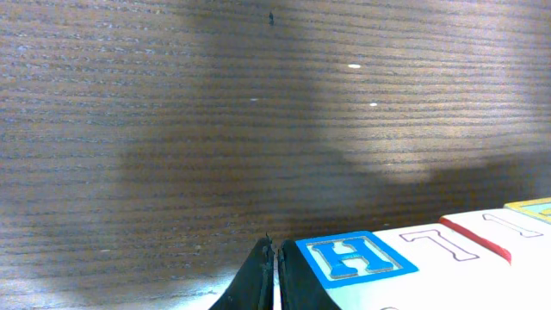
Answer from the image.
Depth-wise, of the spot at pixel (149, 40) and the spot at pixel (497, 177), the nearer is the spot at pixel (149, 40).
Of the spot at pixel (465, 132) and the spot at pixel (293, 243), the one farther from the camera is the spot at pixel (465, 132).
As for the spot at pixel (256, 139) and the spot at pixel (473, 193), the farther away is the spot at pixel (473, 193).
